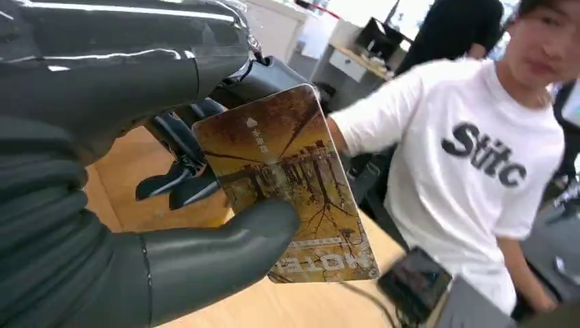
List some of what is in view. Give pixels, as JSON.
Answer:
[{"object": "brown-gold card", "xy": [286, 184]}]

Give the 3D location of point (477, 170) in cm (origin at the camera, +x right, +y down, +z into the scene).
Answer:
(39.4, 1.0, 62.8)

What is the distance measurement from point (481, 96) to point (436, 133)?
0.113 metres

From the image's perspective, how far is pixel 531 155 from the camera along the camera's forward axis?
59.8cm

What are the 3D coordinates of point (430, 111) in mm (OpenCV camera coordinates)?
(300, -119, 644)

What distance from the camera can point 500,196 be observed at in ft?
2.078

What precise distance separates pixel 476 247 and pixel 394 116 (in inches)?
13.58

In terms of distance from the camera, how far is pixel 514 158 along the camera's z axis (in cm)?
60.5

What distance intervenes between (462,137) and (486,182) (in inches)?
4.35

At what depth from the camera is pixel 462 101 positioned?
2.028 feet

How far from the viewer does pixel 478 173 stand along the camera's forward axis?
0.628 m

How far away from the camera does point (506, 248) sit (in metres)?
0.674

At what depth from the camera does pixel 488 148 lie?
61.3cm

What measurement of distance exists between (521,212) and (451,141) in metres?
0.226

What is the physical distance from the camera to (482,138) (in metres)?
0.613
